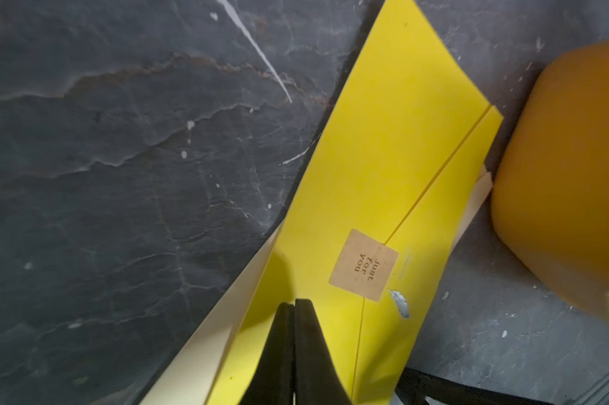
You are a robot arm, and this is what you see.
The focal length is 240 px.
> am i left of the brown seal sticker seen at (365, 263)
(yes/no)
Yes.
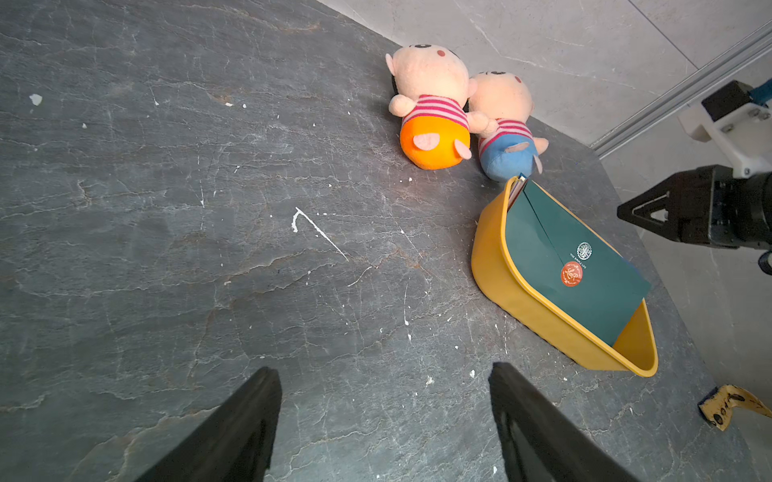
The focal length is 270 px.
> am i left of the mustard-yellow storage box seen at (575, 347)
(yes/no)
Yes.
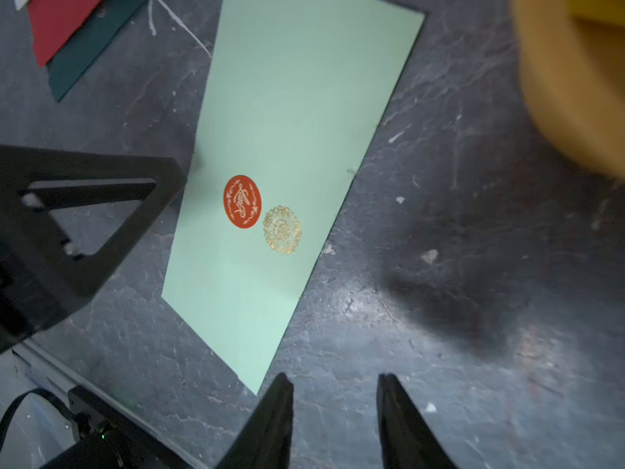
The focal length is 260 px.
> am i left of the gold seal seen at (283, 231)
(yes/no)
No.
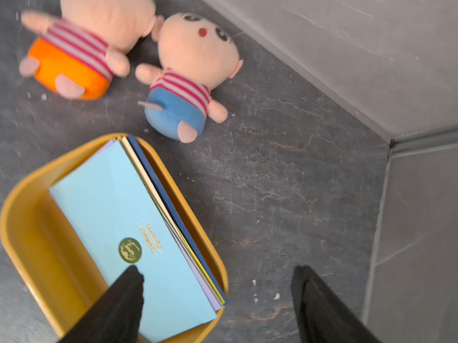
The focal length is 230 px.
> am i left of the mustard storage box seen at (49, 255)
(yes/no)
No.
